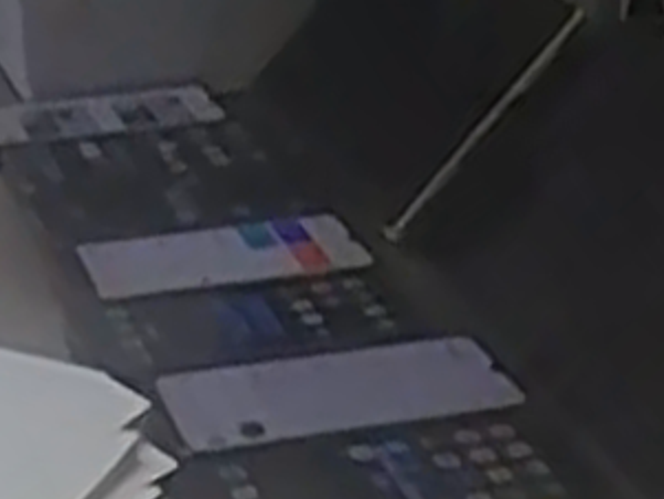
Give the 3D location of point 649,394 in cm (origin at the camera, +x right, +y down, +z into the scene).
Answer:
(20.1, 9.2, 114.6)

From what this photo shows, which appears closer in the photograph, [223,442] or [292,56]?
[223,442]

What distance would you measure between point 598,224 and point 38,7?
16.33 inches

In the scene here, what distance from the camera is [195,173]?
1.096 meters

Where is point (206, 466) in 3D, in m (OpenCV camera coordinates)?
(-0.054, 0.094, 0.758)

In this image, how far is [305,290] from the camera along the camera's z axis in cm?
91.4

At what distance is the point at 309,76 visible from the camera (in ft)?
3.901

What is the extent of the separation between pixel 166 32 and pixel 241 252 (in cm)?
29.4

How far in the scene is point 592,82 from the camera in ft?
4.203

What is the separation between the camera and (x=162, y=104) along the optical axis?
1.168 m

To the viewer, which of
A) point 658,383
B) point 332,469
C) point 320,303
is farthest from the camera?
point 658,383

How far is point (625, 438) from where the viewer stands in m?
1.146

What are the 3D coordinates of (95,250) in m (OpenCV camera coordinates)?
(-0.129, 0.001, 0.954)

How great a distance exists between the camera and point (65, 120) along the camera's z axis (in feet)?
3.765

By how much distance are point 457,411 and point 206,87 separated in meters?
0.478

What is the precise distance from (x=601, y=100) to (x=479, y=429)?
1.728 ft

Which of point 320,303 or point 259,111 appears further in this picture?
point 259,111

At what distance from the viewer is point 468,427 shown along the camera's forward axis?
79.7 cm

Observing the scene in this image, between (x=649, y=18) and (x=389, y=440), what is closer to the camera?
(x=389, y=440)

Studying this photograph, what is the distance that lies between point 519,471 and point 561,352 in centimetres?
44.1

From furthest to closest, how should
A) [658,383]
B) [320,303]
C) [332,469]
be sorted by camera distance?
[658,383] → [320,303] → [332,469]

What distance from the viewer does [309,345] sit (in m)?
0.870

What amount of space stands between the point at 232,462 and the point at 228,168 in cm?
38.4
